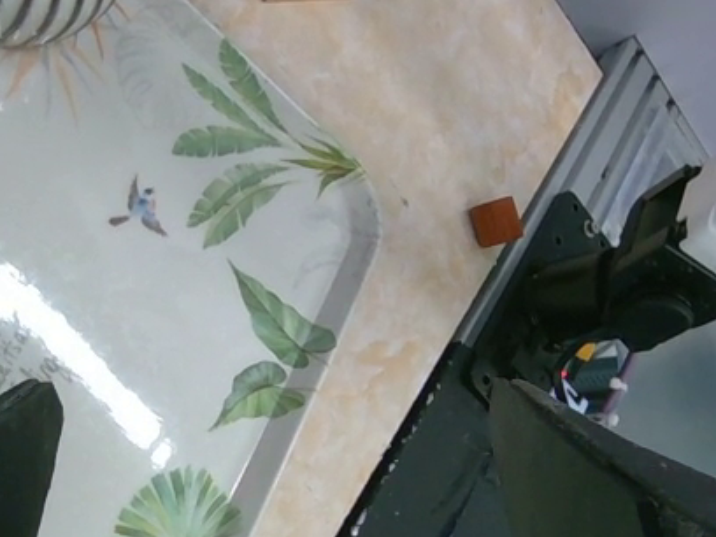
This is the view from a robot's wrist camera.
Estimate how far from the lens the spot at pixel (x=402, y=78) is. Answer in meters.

Approx. 0.531 m

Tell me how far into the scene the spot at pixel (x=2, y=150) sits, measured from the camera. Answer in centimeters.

Approx. 33.5 cm

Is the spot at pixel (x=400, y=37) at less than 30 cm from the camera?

No

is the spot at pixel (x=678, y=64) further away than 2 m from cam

No

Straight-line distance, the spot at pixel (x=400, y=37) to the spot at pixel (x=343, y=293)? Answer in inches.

Approx. 8.0 in

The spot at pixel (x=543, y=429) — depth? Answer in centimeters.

Approx. 12.4 cm

